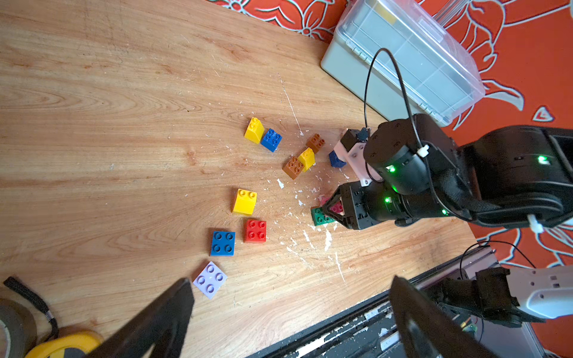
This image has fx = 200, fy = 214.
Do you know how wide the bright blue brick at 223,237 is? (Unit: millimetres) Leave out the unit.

32

